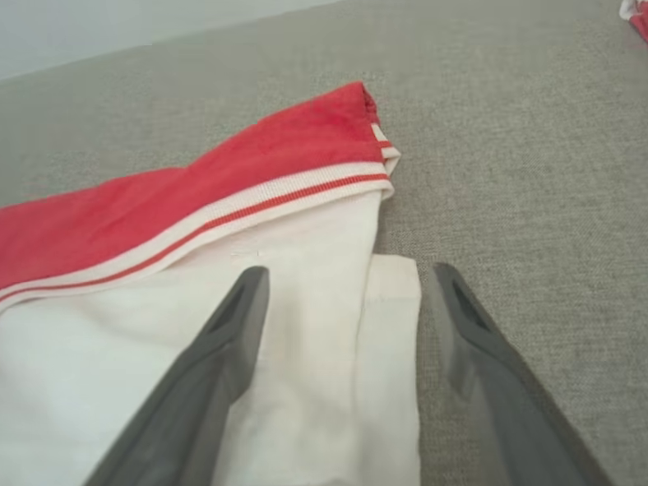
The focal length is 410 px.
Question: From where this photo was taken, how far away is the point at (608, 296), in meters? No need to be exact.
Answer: About 0.12 m

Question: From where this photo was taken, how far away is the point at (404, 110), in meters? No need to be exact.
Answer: About 0.20 m

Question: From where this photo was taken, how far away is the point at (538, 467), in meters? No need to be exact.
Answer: About 0.06 m

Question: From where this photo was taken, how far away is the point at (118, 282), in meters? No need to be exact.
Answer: About 0.15 m

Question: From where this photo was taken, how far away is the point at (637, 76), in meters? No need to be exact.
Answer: About 0.18 m

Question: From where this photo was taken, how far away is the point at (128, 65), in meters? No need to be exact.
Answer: About 0.33 m

